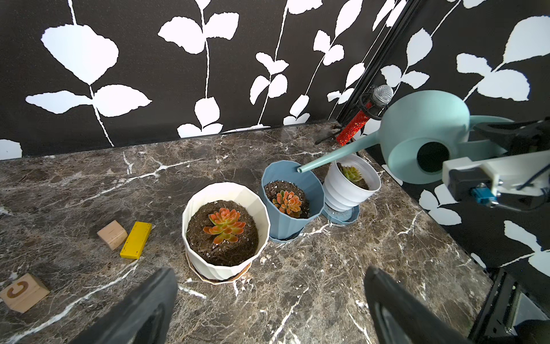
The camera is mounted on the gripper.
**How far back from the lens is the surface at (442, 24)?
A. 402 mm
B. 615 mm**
B

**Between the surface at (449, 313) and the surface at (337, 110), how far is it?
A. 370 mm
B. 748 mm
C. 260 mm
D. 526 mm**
B

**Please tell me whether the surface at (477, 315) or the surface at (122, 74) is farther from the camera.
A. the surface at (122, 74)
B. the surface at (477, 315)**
B

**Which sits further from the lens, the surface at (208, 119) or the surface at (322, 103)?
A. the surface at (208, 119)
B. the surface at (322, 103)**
B

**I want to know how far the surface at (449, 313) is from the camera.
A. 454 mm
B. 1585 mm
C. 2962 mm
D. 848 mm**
A

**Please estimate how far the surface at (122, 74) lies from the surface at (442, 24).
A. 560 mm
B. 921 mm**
B

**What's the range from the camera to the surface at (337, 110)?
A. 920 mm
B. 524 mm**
A

